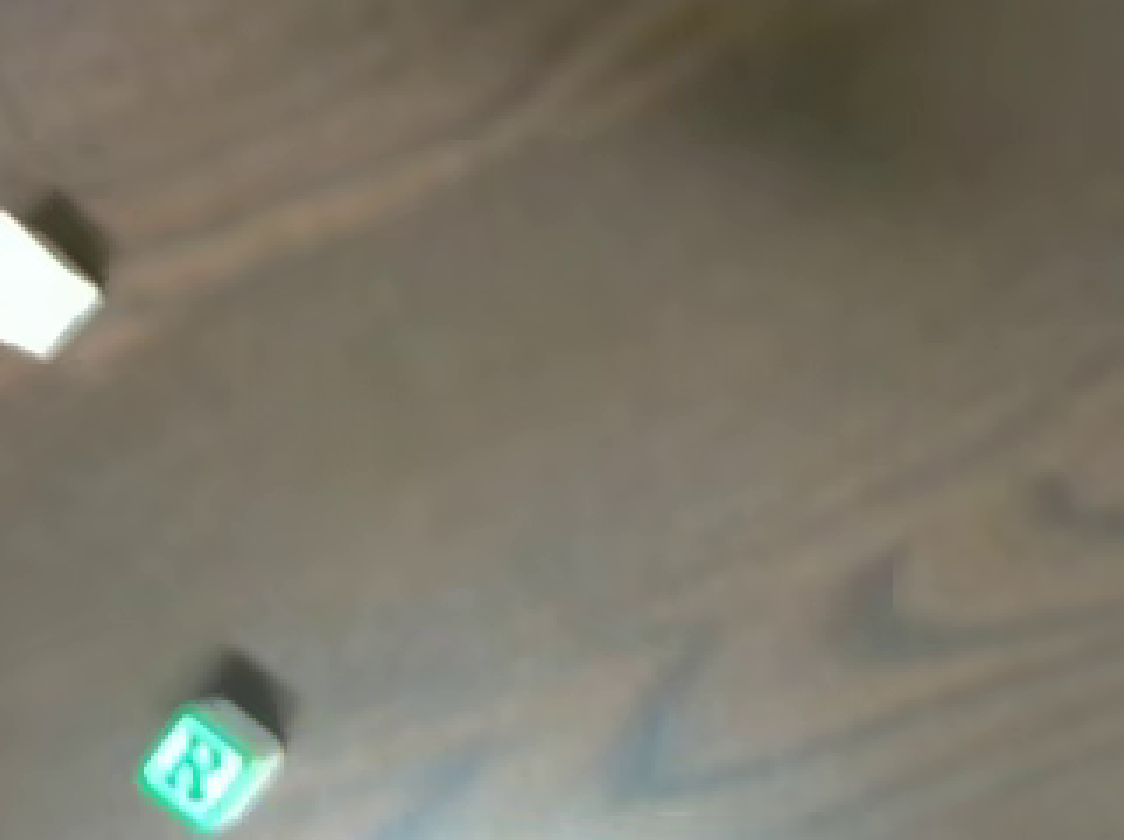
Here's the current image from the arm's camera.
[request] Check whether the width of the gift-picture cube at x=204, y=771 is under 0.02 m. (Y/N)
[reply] N
